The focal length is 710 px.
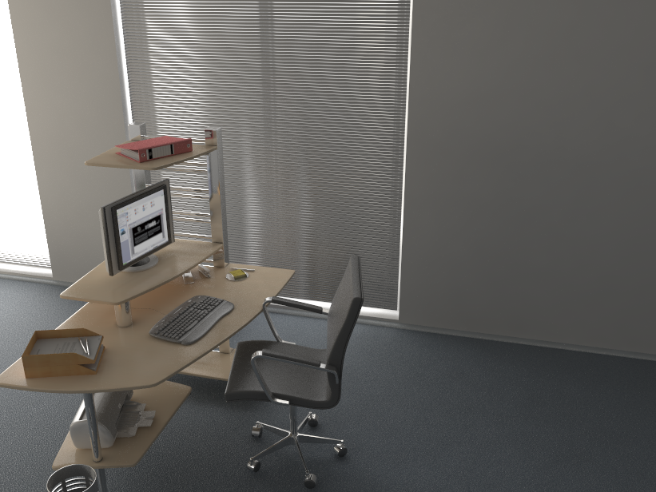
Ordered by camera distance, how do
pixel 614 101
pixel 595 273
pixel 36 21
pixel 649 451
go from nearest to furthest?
1. pixel 649 451
2. pixel 614 101
3. pixel 595 273
4. pixel 36 21

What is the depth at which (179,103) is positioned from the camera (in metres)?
4.88

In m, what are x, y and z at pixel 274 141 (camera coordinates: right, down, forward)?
(-0.37, -0.71, 4.82)

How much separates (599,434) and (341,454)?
1.44m

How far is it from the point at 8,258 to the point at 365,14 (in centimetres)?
354

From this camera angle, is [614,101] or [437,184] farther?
[437,184]

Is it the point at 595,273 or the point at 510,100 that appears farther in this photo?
the point at 595,273

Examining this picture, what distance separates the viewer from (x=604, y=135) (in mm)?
4217

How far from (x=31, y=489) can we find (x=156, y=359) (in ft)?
3.29

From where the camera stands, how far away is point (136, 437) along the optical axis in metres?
3.44

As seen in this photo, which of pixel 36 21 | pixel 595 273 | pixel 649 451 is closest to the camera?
pixel 649 451

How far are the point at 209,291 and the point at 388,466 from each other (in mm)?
1329

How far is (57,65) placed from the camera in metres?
4.92

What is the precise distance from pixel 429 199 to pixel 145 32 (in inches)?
87.2

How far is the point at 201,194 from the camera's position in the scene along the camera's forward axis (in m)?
5.11

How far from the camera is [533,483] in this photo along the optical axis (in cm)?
357

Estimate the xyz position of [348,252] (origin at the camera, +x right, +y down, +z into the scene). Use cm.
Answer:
(15, 5, 499)

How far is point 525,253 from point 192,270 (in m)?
2.12

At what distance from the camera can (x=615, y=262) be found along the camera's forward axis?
14.7 ft

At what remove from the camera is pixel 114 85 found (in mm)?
4875

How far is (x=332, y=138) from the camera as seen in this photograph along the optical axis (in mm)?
4704

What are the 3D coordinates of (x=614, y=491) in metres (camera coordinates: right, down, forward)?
(1.41, 1.21, 3.53)
